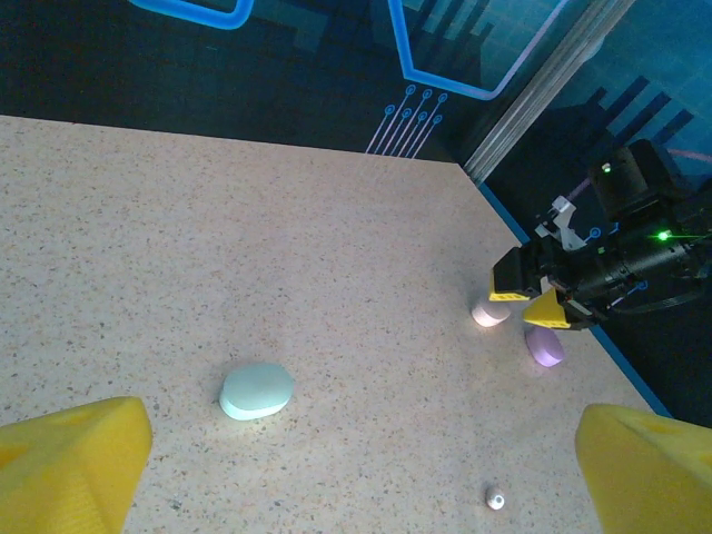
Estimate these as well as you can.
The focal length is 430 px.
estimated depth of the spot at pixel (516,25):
65.7 centimetres.
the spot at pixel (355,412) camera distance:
40.7 centimetres.
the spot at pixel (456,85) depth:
70.5 centimetres.
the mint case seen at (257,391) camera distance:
35.0 centimetres.
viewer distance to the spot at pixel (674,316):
64.5 centimetres.
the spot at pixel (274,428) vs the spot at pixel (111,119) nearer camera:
The spot at pixel (274,428).
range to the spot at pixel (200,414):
34.3 centimetres.
